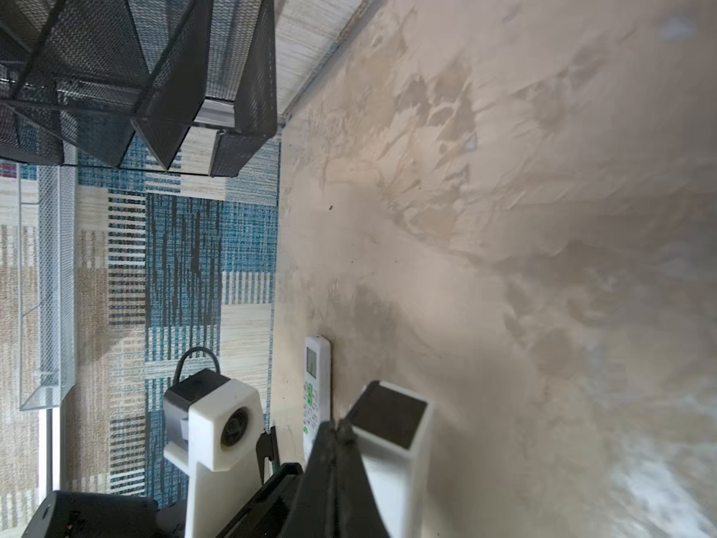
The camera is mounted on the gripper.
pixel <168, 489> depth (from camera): 64.1 cm
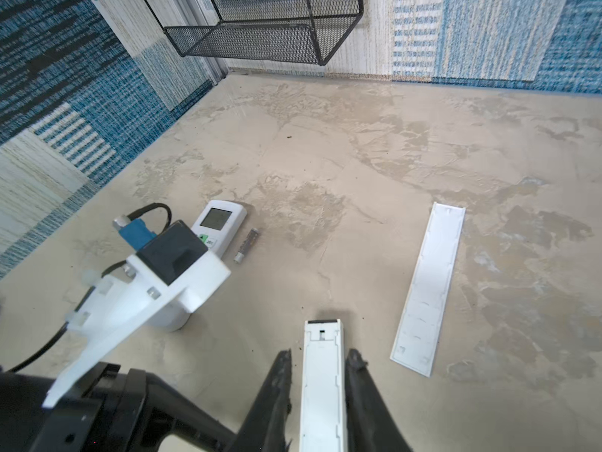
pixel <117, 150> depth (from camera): 54.6 cm
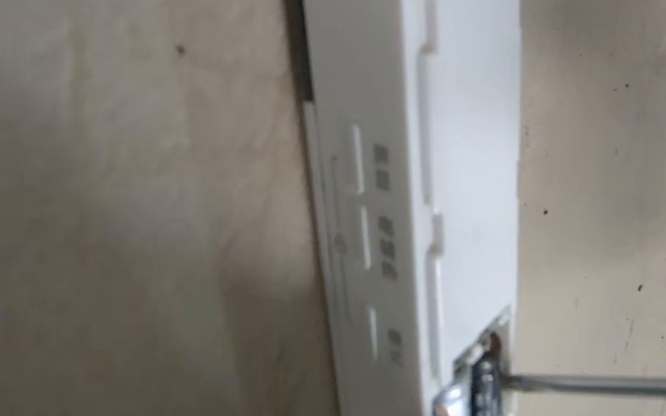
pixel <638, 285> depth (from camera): 25.1 cm
